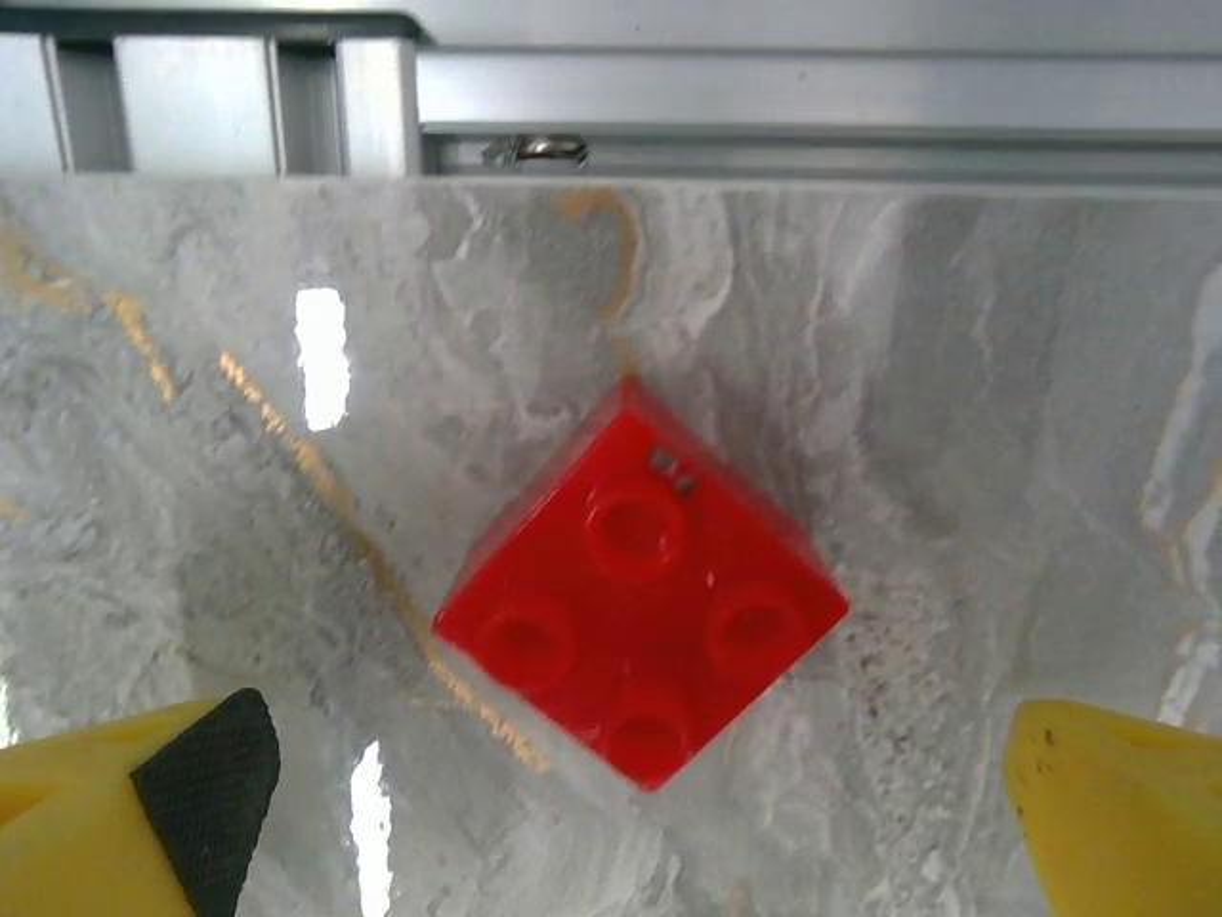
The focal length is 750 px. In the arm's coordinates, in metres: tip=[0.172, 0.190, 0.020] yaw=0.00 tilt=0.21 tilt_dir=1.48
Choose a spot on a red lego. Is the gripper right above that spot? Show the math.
Red lego: at (638, 593)
Where the gripper would land: (630, 741)
Gap right in the picture ~ 0.000 m
Gap up in the picture ~ 0.025 m
Picture right, in the arm's axes = (cos(yaw), sin(yaw)) = (cos(0.00), sin(0.00)) = (1.000, 0.000)
Picture up, in the arm's axes = (-sin(yaw), cos(yaw)) = (0.000, 1.000)
Move = gap right * picture right + gap up * picture up = 0.000 * (1.000, 0.000) + 0.025 * (0.000, 1.000) = (0.000, 0.025) m
New position = tip + move = (0.172, 0.190) + (0.000, 0.025) = (0.172, 0.215) m
Length of the move = sqrt(0.000**2 + 0.025**2) = 0.025 m
Lined up (within 0.02 m)? 0.025 >= 0.02, so no
